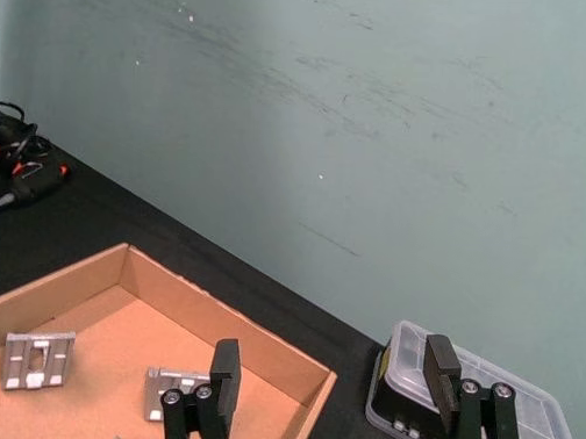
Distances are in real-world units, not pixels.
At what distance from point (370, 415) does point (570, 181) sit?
431 millimetres

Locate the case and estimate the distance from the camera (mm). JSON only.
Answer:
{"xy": [540, 416], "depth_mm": 377}

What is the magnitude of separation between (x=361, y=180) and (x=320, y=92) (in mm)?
151

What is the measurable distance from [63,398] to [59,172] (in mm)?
274

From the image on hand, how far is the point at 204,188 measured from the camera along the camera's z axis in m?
0.830

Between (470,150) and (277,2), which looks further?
(277,2)

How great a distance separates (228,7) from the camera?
72.5 centimetres

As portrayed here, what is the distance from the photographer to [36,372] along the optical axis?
0.276m

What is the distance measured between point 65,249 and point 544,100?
0.585 metres

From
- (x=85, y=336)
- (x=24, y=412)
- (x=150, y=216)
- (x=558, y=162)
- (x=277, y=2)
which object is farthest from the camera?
(x=277, y=2)

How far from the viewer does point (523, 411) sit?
1.224 ft

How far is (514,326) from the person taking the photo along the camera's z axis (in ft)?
2.209

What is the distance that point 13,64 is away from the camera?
948 mm

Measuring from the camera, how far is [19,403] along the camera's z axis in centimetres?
27.1

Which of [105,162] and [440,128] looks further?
[105,162]

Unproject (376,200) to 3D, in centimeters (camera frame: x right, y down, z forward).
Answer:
(12.9, -3.0, 70.8)

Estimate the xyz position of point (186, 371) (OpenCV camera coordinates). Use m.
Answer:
(-0.078, 0.111, 0.342)

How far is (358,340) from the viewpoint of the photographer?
458 mm
